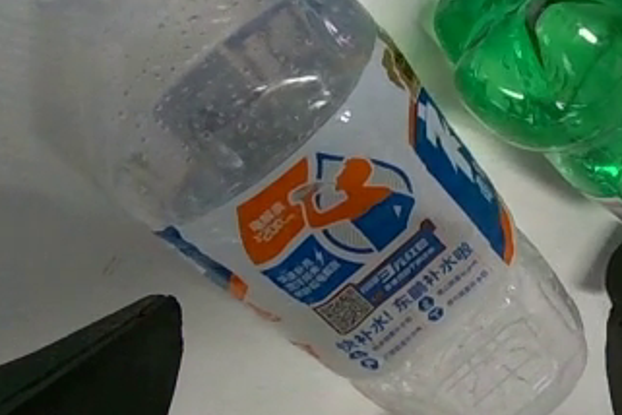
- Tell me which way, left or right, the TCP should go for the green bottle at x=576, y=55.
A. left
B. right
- B
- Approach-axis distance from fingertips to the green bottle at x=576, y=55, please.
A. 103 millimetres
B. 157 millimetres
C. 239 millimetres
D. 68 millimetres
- D
